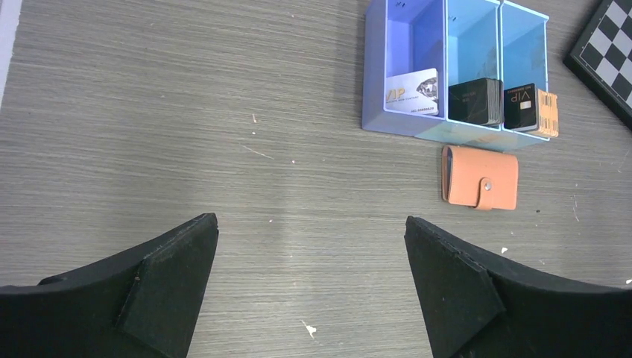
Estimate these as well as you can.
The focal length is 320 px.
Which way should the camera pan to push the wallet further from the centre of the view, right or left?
left
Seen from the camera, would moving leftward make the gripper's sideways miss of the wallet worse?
yes
